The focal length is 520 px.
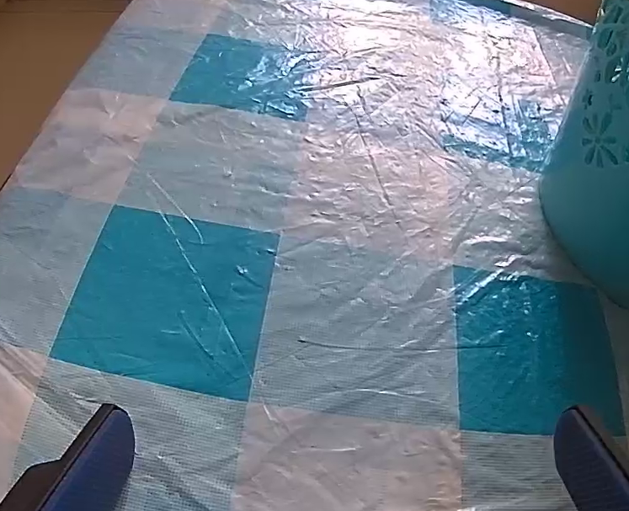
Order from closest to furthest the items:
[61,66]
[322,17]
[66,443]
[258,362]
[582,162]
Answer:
[66,443]
[258,362]
[582,162]
[322,17]
[61,66]

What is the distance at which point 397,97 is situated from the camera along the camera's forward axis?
216 millimetres

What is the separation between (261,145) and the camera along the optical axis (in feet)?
0.61

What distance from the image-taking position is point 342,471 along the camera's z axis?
0.12 metres

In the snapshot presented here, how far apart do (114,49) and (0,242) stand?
116 mm

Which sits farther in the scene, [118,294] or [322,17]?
[322,17]

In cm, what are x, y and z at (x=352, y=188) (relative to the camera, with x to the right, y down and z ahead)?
(1.3, -2.3, 17.9)

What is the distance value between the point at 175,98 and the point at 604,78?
15.8cm

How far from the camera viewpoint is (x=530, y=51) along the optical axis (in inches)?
10.42

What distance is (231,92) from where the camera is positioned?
0.20m

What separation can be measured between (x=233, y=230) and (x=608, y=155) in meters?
0.12

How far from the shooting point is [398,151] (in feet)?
0.64

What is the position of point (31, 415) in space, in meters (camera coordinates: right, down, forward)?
(-0.073, 0.041, 0.115)

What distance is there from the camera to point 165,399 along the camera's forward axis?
4.89 inches

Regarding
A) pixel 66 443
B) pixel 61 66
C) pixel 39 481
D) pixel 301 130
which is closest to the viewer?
pixel 39 481

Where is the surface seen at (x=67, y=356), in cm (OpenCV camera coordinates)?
(-6.7, 2.7, 12.7)

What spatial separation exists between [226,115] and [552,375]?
149mm

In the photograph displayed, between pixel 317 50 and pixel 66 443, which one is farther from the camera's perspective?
pixel 317 50

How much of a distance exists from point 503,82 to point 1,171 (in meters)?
0.82

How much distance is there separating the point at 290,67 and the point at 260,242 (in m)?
0.10

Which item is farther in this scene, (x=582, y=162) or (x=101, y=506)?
(x=582, y=162)

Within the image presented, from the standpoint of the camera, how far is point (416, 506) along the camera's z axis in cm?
11.4

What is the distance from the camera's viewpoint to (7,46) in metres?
0.99
